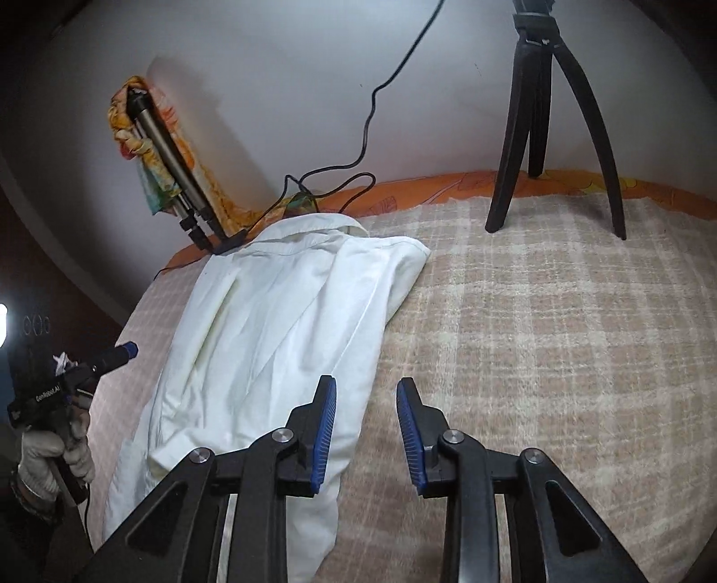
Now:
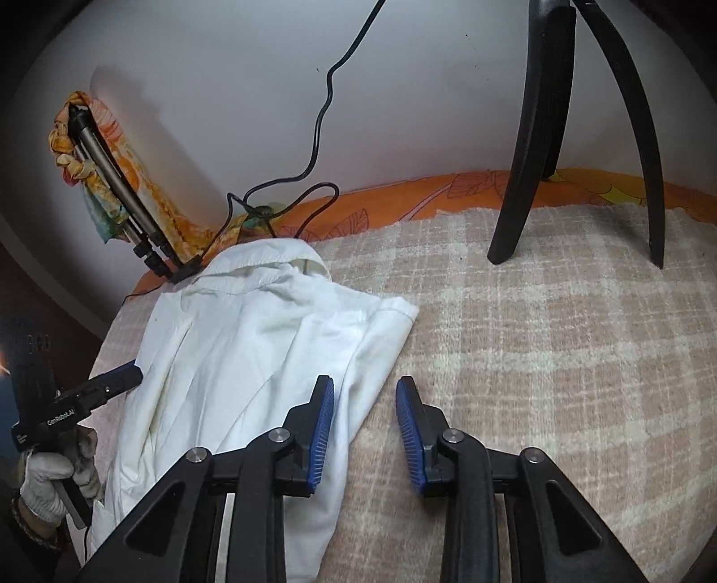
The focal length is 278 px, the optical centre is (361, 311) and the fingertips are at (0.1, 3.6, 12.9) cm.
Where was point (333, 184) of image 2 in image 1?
[371, 174]
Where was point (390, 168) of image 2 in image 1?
[415, 167]
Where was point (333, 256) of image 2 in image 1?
[370, 227]
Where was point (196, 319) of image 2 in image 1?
[249, 273]
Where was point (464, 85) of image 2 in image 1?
[471, 104]
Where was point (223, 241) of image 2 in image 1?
[268, 219]
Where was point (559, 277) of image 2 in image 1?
[535, 240]
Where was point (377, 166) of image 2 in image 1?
[404, 164]
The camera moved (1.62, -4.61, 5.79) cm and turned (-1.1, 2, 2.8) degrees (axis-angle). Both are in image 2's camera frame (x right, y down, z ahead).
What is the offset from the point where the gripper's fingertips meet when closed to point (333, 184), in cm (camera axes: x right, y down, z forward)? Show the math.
In image 1: (371, 174)
Lens distortion: too large to triangulate
Depth by eye ~ 26.0 cm
Right of the camera ~ -2.8 cm
Down from the camera ~ -12.9 cm
From the fingertips = (right, down, depth) - fingertips = (-2.8, -12.9, 26.0) - (0.1, 3.6, 12.9) = (-2.9, -16.5, 13.1) cm
Between the fingers? no
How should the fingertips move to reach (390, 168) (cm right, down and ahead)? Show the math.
In image 1: (415, 167)
Lens distortion: too large to triangulate
Depth by eye ~ 23.6 cm
Right of the camera ~ 2.8 cm
Down from the camera ~ -13.5 cm
From the fingertips = (right, down, depth) - fingertips = (2.8, -13.5, 23.6) - (0.1, 3.6, 12.9) = (2.7, -17.1, 10.7) cm
Between the fingers? no
